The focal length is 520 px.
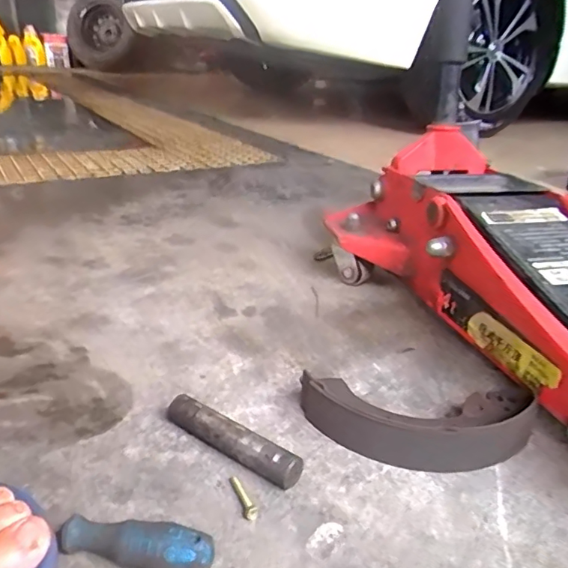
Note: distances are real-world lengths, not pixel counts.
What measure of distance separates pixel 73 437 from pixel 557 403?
41.1 cm

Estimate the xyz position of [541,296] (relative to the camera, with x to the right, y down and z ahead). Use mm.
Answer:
(234, 11, 475)

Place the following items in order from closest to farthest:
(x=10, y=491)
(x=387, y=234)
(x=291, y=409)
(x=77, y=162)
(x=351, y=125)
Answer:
(x=10, y=491)
(x=291, y=409)
(x=387, y=234)
(x=77, y=162)
(x=351, y=125)

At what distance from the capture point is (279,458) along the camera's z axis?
387 mm

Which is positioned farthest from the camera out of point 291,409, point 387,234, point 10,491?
point 387,234

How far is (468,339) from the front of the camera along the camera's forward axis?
1.885 feet

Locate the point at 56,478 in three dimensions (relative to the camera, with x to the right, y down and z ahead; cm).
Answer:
(-17.3, 14.8, 39.6)

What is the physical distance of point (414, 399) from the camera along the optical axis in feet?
1.620

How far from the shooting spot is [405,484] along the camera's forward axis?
401 millimetres

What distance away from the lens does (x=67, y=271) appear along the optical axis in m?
0.723

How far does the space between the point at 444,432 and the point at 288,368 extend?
0.618 ft

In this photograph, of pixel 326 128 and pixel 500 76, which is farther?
pixel 326 128

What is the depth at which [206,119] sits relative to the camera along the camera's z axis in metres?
2.096

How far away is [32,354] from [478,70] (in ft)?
5.455

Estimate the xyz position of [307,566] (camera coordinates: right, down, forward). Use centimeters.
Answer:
(1.5, 18.1, 33.4)

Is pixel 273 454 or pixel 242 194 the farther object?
pixel 242 194

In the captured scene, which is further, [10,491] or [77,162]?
[77,162]

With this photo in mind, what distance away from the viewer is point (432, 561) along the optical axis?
341mm

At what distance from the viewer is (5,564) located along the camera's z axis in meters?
0.293

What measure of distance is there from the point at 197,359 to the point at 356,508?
9.54 inches

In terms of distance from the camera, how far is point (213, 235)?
0.869 metres

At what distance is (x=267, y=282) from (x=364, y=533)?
41.8 cm

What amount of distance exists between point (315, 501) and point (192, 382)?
0.601ft
